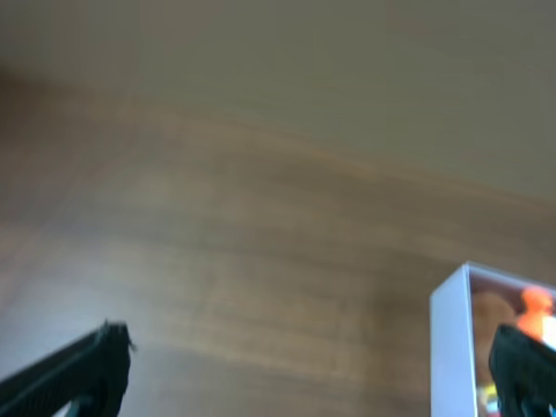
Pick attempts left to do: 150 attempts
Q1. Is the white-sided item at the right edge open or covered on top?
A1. Open on top

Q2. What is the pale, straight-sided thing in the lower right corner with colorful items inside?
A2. A box

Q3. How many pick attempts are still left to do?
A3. 150 attempts

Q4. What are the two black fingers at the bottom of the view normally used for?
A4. Gripping and picking things up

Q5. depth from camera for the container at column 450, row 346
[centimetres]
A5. 40.8

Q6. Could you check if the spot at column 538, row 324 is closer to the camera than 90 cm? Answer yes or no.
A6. Yes

